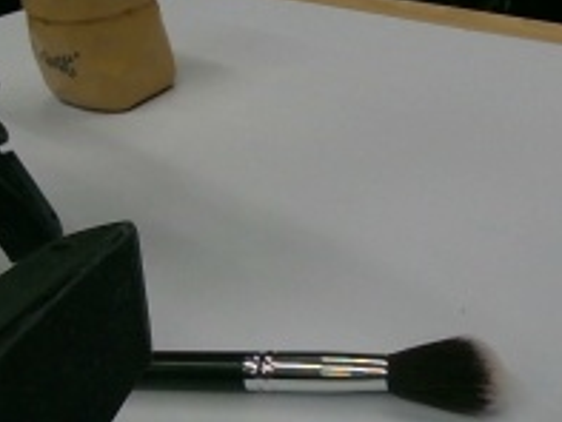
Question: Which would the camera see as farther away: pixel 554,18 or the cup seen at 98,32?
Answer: The more distant is pixel 554,18.

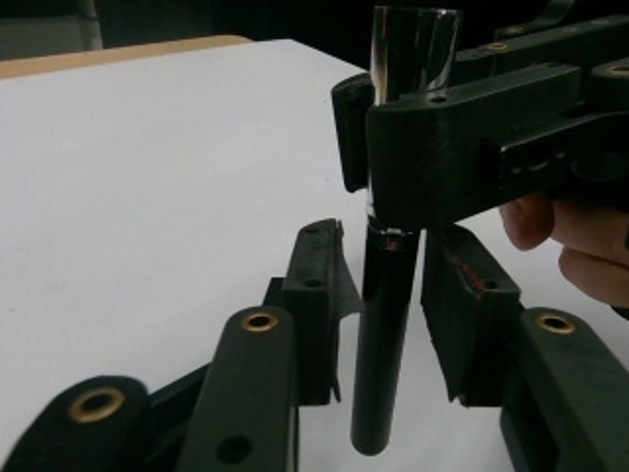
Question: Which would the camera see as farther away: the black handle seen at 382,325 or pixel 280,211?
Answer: The more distant is pixel 280,211.

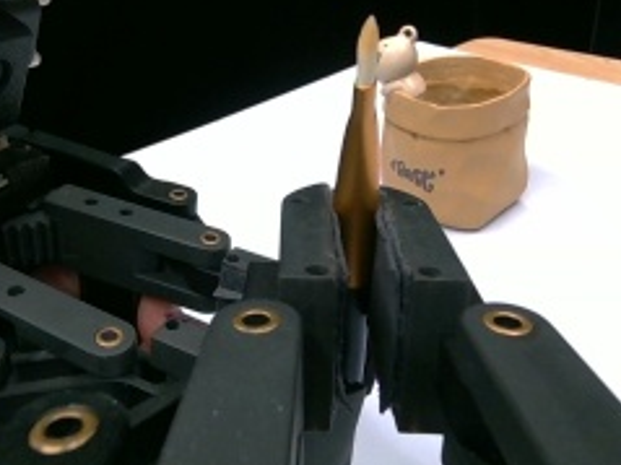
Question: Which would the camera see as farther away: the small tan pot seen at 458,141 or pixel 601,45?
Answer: The more distant is pixel 601,45.

